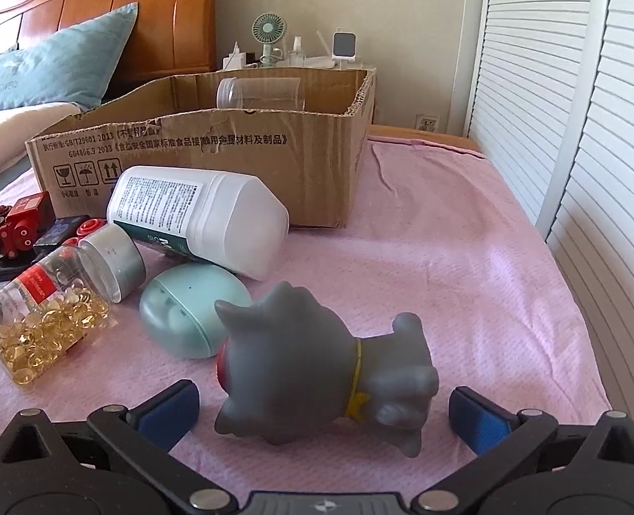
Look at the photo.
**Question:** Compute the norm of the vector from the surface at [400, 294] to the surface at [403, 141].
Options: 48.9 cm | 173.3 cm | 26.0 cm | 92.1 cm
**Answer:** 26.0 cm

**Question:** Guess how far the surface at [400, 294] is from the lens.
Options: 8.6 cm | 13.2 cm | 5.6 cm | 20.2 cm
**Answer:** 20.2 cm

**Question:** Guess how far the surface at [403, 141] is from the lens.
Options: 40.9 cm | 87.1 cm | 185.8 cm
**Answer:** 40.9 cm

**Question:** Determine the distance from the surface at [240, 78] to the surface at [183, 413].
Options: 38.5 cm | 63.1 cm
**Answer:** 38.5 cm

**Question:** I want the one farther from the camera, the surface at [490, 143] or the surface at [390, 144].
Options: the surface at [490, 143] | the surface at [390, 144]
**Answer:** the surface at [490, 143]

